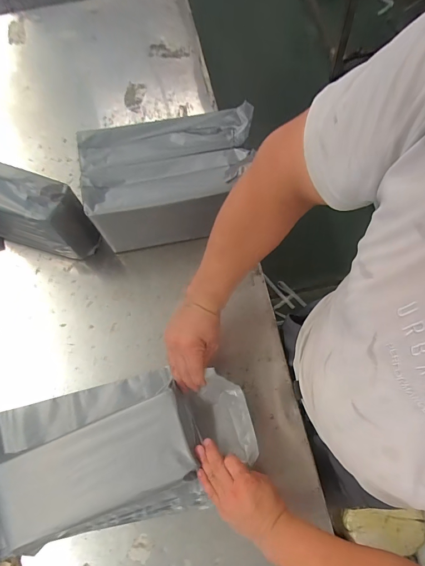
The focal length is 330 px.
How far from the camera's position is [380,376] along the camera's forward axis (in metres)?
0.261

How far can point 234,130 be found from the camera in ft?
2.189

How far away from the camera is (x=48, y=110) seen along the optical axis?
964 millimetres

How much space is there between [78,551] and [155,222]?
61.2cm

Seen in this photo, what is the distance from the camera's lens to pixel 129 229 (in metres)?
0.692

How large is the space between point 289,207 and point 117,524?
58.9cm

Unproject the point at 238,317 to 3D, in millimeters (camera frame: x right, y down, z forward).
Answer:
(55, 78, 677)

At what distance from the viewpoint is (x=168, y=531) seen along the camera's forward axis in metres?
0.532

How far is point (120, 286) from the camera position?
73.4 centimetres

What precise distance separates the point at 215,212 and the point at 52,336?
0.412 metres

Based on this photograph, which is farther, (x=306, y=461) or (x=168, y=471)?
(x=306, y=461)

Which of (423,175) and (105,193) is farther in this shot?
(105,193)

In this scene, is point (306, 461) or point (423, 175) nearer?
point (423, 175)

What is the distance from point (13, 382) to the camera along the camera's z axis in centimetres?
67.3

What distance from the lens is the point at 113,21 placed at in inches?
40.90

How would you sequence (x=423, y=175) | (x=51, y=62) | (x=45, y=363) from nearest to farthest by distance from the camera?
(x=423, y=175) < (x=45, y=363) < (x=51, y=62)

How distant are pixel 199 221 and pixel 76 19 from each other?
2.495 feet

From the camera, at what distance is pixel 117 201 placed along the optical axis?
2.120ft

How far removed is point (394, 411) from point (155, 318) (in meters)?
0.513

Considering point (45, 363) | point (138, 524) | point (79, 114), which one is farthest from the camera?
point (79, 114)

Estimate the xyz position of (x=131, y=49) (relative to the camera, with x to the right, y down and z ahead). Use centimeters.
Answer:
(-20.0, -57.8, 100.0)

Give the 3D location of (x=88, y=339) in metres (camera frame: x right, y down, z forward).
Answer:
(-0.249, 0.122, 0.687)

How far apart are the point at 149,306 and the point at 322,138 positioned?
1.553 ft
